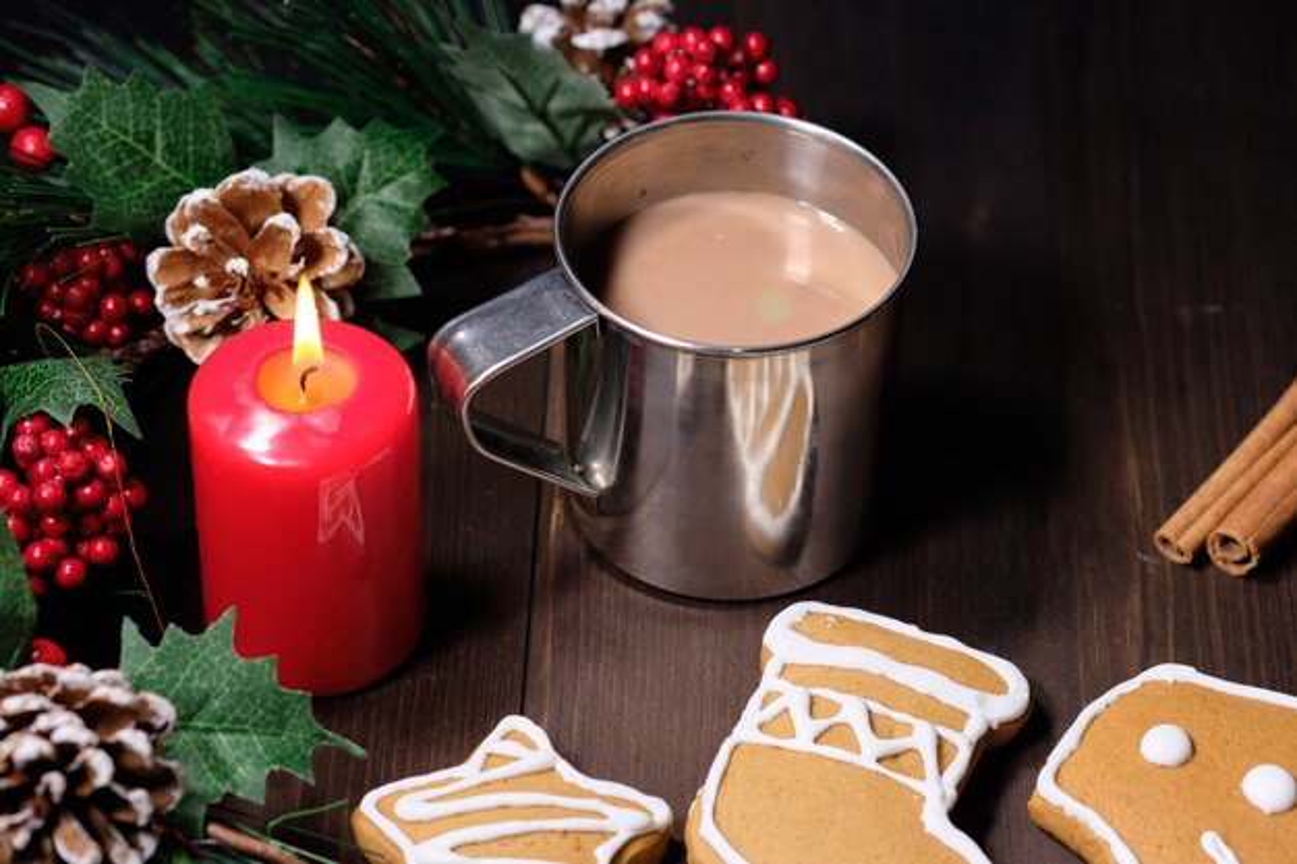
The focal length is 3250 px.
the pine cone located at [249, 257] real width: 1.8 inches
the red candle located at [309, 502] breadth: 1.9 inches
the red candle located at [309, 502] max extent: 3.3 inches
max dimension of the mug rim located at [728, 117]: 3.3 inches
